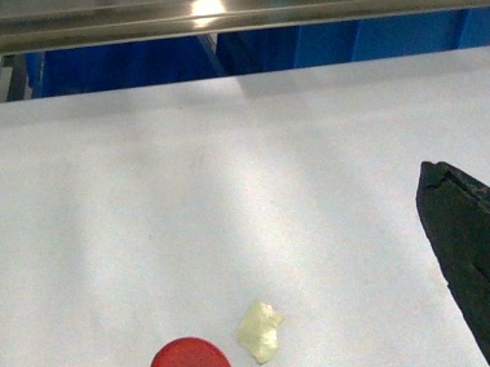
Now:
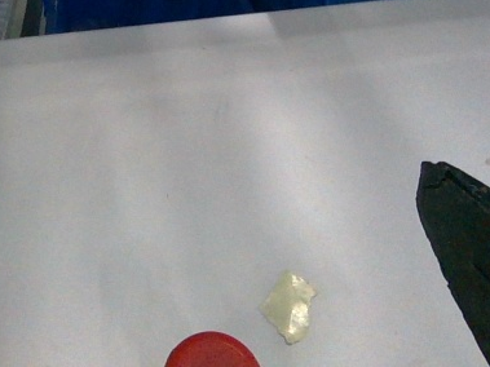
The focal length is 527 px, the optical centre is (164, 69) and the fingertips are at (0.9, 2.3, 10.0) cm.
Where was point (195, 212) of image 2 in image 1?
[174, 251]
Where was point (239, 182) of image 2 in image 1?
[213, 224]
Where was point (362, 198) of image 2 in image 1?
[324, 236]
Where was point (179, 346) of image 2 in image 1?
[160, 352]
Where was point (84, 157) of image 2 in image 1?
[72, 205]
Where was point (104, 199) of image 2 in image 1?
[90, 241]
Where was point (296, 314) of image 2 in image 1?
[266, 338]
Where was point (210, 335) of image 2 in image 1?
[187, 340]
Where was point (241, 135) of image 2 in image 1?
[214, 183]
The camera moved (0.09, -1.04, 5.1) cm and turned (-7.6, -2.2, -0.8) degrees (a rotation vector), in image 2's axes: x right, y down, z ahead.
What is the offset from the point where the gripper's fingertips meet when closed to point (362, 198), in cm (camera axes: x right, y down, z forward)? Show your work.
Match in image 1: (324, 236)
Lens distortion: small
With the camera's turn undone = (324, 236) rotated by (7.6, 2.2, 0.8) degrees = (339, 166)
Shift in y = 166 - 198 = -32 px
Pixels from centre = 166 - 69 = 97 px
Depth = (focal length * move down - pixels from centre * move ahead) / shift = (527 * (-1.04) - 97 * 5.1) / (-32) = (-548.08 - 494.7) / (-32) = -1042.78 / (-32) = 32.6 cm
Right of the camera = (x - centre x) * depth / focal length = (362 - 164) * 32.6 / 527 = 12.2 cm
Down from the camera = (y - centre y) * depth / focal length = (198 - 69) * 32.6 / 527 = 8.0 cm
From the fingertips = (right, down, depth) - fingertips = (12.2, 8.0, 32.6) - (0.9, 2.3, 10.0) = (11.3, 5.7, 22.6) cm
Is that point where the fingertips would close? no
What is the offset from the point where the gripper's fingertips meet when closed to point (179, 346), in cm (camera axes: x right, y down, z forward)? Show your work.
Match in image 1: (160, 352)
Lens distortion: small
With the camera's turn undone = (160, 352) rotated by (7.6, 2.2, 0.8) degrees = (177, 268)
Shift in y = 268 - 346 = -78 px
Pixels from centre = 268 - 69 = 199 px
Depth = (focal length * move down - pixels from centre * move ahead) / shift = (527 * (-1.04) - 199 * 5.1) / (-78) = (-548.08 - 1014.9) / (-78) = -1562.98 / (-78) = 20.0 cm
Right of the camera ≈ 0.6 cm
Down from the camera ≈ 10.7 cm
From the fingertips = (right, down, depth) - fingertips = (0.6, 10.7, 20.0) - (0.9, 2.3, 10.0) = (-0.3, 8.4, 10.0) cm
Is that point where the fingertips would close? no
